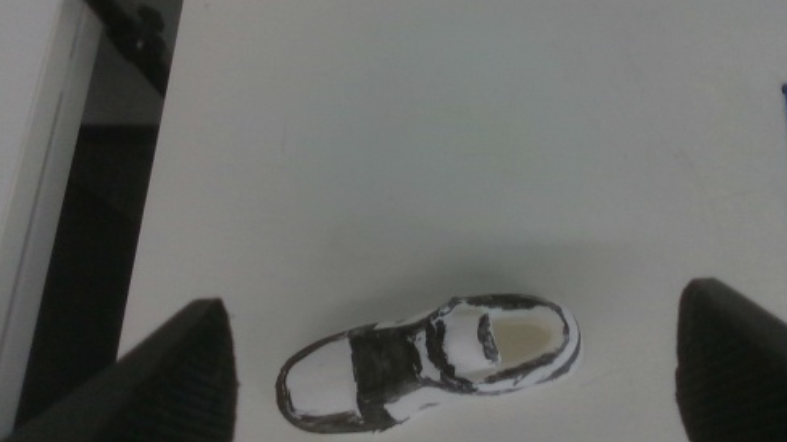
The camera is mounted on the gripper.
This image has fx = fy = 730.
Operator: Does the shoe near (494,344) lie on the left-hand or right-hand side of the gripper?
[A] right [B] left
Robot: [A]
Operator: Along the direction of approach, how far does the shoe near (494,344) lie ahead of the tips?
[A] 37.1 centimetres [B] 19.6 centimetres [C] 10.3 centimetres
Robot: [B]
